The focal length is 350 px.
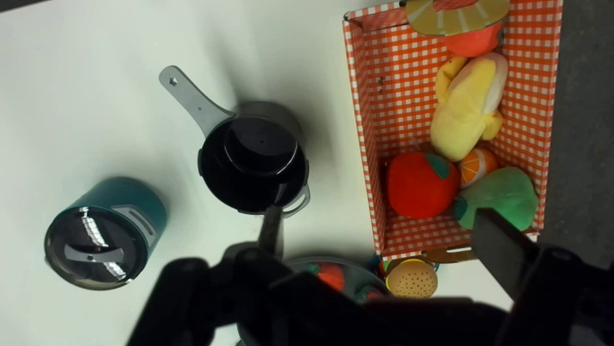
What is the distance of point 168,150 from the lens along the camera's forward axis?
45.4cm

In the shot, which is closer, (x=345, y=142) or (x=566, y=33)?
(x=345, y=142)

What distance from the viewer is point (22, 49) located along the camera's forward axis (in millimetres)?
400

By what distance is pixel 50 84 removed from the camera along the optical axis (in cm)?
41.7

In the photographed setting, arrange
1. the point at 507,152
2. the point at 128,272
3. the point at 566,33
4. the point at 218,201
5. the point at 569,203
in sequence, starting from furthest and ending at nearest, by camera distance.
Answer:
the point at 569,203 > the point at 566,33 > the point at 218,201 > the point at 128,272 > the point at 507,152

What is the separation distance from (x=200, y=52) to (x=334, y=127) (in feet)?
0.590

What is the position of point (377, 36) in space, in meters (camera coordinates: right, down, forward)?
(0.074, -0.149, 0.383)

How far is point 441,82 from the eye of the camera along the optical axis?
38.4cm

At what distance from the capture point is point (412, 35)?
38.1 cm

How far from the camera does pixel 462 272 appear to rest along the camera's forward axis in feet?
1.794

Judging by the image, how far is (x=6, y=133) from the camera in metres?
0.444

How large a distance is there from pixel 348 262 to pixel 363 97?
0.259 m

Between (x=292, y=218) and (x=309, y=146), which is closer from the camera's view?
(x=309, y=146)

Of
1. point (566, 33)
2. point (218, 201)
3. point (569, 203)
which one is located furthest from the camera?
point (569, 203)

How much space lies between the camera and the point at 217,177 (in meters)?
0.399

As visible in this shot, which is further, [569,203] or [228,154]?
[569,203]

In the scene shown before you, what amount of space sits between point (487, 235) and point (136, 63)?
1.335ft

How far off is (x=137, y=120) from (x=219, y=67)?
0.126 m

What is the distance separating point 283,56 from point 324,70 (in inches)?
1.97

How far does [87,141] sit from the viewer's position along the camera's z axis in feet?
1.470

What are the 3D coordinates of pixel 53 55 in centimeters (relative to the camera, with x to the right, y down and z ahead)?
(-29.2, -13.6, 40.2)

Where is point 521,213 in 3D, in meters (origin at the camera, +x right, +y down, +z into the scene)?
(0.211, 0.039, 0.350)

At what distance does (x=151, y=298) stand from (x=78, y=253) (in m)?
0.382
